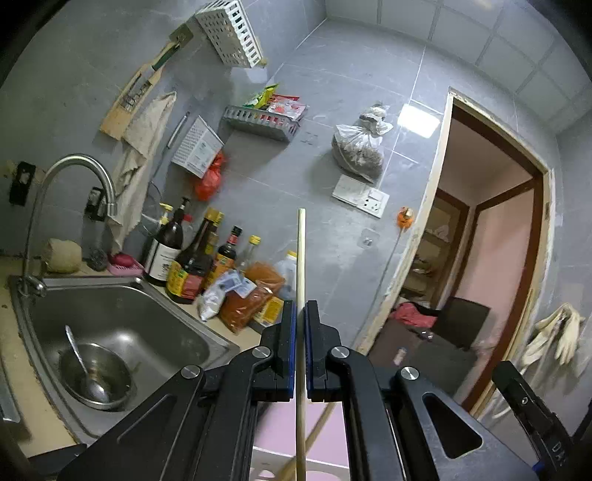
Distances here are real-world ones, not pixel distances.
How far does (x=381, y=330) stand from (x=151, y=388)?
1454mm

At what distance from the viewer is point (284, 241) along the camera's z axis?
2.376ft

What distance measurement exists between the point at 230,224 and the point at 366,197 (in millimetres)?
464

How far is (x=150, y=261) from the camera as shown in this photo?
544 millimetres

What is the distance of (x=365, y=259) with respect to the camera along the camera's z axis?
0.685 meters

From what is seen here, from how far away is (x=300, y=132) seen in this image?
2.449 ft

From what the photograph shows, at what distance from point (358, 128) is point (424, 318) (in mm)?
1491

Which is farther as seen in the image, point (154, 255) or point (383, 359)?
point (383, 359)

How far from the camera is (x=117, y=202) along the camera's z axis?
41.6cm

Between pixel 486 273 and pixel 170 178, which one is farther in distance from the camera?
pixel 486 273

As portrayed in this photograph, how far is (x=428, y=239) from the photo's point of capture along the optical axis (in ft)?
6.156

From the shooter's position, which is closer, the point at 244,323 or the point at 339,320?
the point at 244,323

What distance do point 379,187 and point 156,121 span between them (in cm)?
68.4

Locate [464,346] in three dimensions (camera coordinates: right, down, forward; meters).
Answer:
(0.991, 0.572, 0.985)

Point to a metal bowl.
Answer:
[97,376]

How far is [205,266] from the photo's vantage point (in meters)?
0.593

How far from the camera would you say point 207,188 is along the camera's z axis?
0.696 m

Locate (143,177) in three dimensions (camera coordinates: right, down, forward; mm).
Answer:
(-383, -181, 449)
